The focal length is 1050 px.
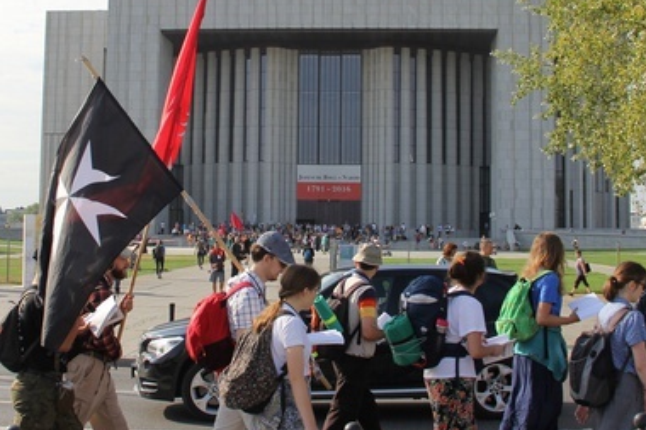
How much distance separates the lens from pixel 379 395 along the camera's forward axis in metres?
10.2

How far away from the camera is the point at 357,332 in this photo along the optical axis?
738 centimetres

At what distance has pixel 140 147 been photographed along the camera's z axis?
254 inches

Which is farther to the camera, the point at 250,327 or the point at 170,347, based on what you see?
the point at 170,347

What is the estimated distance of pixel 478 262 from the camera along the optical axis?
265 inches

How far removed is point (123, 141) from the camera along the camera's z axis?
639 cm

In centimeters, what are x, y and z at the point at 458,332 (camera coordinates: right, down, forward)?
(84, 73, 663)

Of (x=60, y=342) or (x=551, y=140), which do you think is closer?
(x=60, y=342)

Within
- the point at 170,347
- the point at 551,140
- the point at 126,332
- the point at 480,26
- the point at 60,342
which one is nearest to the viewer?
the point at 60,342

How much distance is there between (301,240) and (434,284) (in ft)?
188

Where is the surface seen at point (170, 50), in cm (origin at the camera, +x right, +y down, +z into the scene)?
(-1107, -1200, 7590)

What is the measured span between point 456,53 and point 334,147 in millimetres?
11587

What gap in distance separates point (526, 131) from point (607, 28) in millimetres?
54435

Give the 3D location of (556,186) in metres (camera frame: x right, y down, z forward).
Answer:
(16.55, -2.07, 74.72)

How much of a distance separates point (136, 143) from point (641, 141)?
528 inches

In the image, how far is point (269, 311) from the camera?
581 cm

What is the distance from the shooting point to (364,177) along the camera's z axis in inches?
3064

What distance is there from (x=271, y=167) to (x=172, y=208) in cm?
785

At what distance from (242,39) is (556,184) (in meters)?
24.7

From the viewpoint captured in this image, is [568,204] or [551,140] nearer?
[551,140]

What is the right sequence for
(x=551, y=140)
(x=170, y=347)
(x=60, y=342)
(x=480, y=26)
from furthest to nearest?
(x=480, y=26)
(x=551, y=140)
(x=170, y=347)
(x=60, y=342)

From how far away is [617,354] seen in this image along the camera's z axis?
644 centimetres

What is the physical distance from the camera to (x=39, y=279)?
6.24 metres
